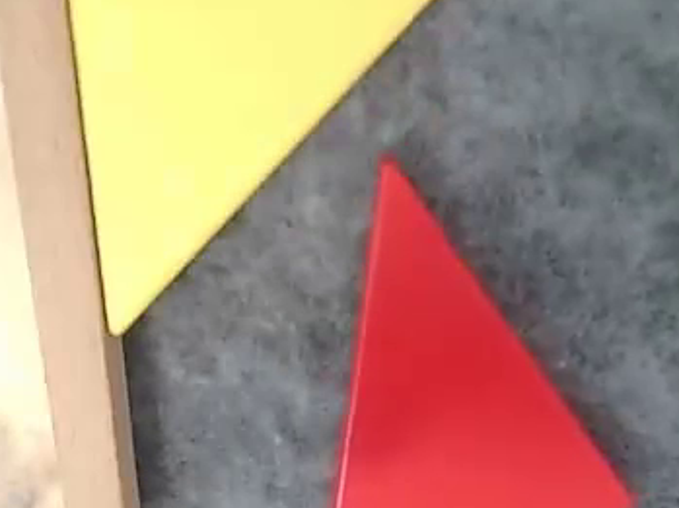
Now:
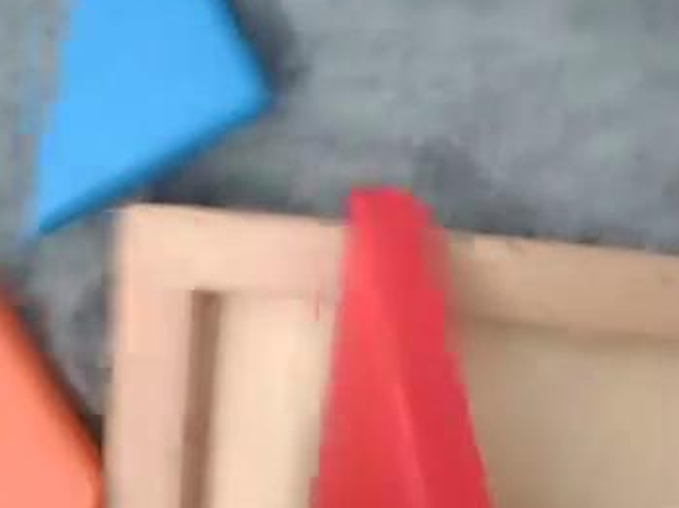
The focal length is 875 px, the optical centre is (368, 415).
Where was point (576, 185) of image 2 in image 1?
out of view
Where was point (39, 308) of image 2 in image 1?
out of view
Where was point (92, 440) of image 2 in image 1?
out of view
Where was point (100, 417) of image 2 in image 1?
out of view
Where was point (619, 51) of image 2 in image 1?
out of view
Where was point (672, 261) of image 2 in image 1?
out of view
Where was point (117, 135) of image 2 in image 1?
out of view
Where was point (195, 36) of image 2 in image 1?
out of view
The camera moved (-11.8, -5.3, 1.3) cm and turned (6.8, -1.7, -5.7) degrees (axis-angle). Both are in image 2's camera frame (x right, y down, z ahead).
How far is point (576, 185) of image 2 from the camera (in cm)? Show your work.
In image 1: out of view, so can't triangulate
Depth by eye ≈ 11.3 cm
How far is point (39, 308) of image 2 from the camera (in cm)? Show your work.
In image 1: out of view, so can't triangulate
Depth by eye ≈ 12.2 cm
